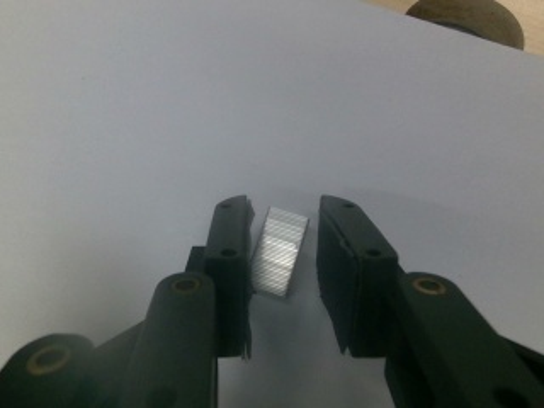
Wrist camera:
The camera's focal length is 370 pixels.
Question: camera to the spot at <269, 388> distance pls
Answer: 4 in

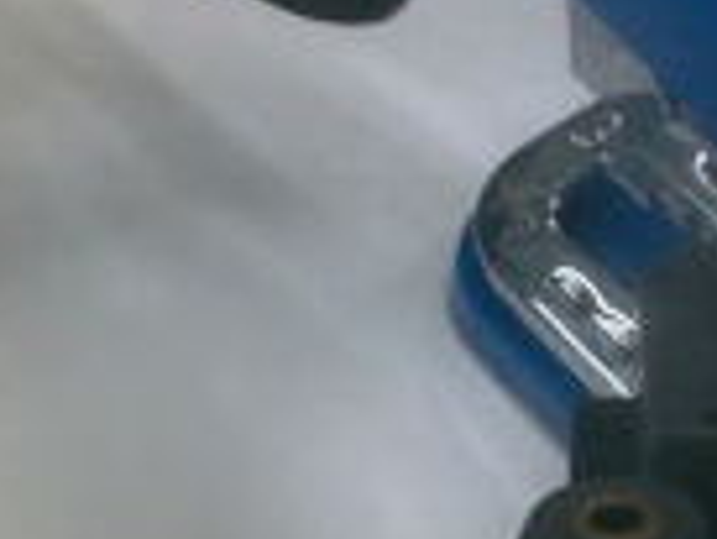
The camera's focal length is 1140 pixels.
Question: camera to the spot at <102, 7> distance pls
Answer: 8 in

